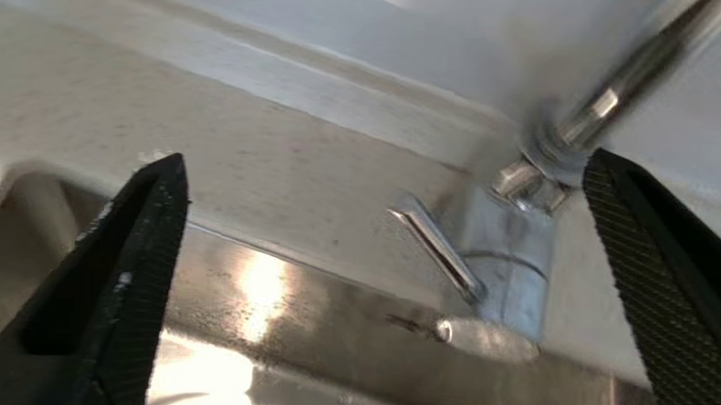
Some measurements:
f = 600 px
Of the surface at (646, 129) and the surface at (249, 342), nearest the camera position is the surface at (646, 129).
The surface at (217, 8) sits 0.336 m from the camera.
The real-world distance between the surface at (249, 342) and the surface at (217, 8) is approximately 0.274 m.
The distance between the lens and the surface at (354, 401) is 0.526 m.
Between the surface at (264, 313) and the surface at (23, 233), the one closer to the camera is the surface at (23, 233).
